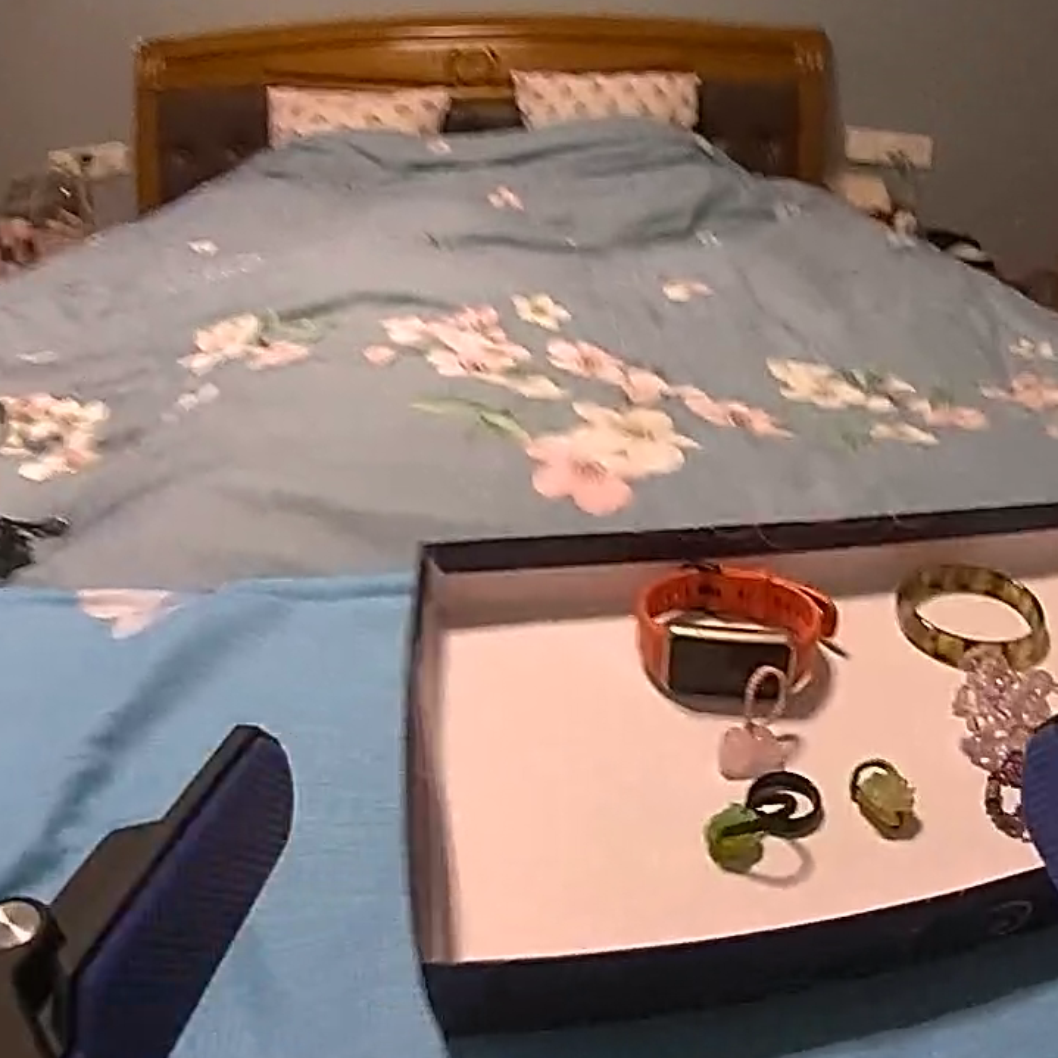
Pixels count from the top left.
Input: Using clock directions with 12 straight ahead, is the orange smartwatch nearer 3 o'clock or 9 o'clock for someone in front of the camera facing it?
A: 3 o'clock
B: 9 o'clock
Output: B
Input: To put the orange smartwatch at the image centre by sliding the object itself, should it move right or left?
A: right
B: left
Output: B
